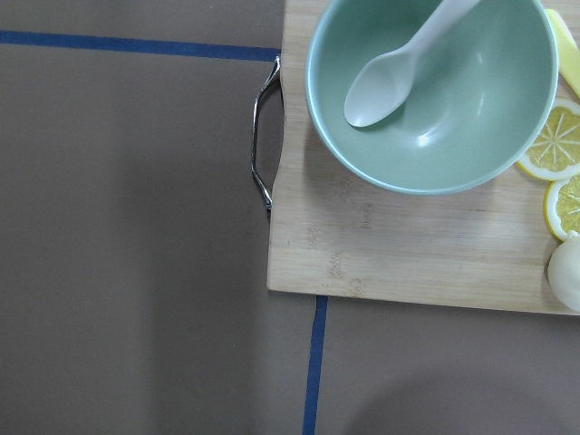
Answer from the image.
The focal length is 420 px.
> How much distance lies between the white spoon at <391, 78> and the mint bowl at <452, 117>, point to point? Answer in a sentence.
Between the white spoon at <391, 78> and the mint bowl at <452, 117>, the distance is 52 millimetres.
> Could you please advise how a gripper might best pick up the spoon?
Pinch it gently by the handle and lift it up clear of the bowl's rim.
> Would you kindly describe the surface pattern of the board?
The board has a pale, fine wood grain with a few slightly darker flecks.
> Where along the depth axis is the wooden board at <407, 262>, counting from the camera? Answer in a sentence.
Looking through the camera, the wooden board at <407, 262> is about 316 millimetres away.
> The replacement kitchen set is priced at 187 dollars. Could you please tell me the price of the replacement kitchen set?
187 dollars
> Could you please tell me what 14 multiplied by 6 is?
14 multiplied by 6 is 84.
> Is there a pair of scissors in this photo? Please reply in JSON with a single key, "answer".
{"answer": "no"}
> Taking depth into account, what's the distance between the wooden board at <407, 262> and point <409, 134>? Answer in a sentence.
A string stretched from the wooden board at <407, 262> to point <409, 134> would measure 95 millimetres.
